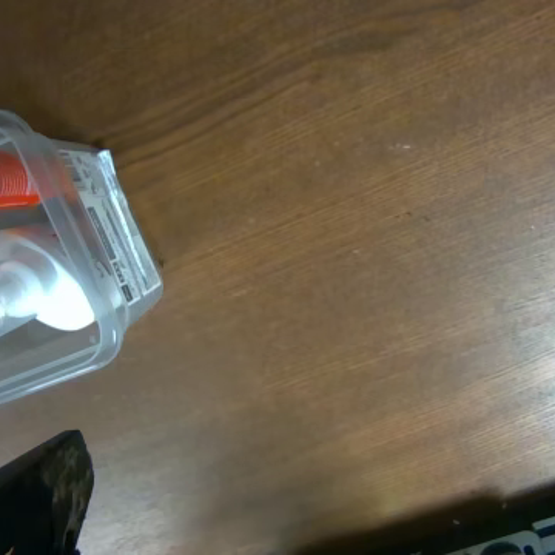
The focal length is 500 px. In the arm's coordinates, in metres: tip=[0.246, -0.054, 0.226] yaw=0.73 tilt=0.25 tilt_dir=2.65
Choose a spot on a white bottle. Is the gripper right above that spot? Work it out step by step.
White bottle: pixel (22, 287)
Spot straight below the gripper: (340, 258)
Offset right in the image ≈ -0.137 m
Offset up in the image ≈ 0.004 m
Image right, in the arm's axes = (cos(yaw), sin(yaw)) = (cos(0.73), sin(0.73)) = (0.745, 0.667)
Image up, in the arm's axes = (-sin(yaw), cos(yaw)) = (-0.667, 0.745)
Move = offset right × image right + offset up × image up = -0.137 × (0.745, 0.667) + 0.004 × (-0.667, 0.745) = (-0.105, -0.088) m
New position = tip + move = (0.246, -0.054) + (-0.105, -0.088) = (0.141, -0.142) m
Length of the move = √((-0.105)² + (-0.088)²) = 0.137 m
Lined up (within 0.02 m)? 0.137 ≥ 0.02, so no
